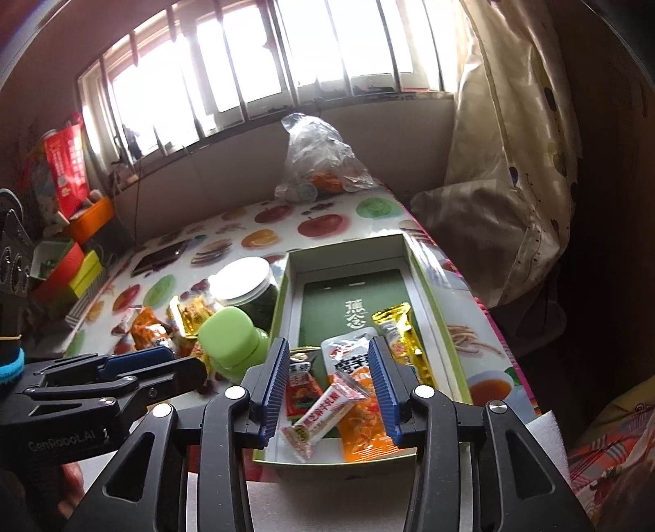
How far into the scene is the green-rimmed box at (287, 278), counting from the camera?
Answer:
~291mm
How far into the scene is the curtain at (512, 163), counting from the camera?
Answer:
~383mm
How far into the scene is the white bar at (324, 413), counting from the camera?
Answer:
~163mm
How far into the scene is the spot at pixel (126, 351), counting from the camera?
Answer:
~286mm
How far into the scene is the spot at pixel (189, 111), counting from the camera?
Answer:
~518mm
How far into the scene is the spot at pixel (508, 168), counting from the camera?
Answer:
~393mm
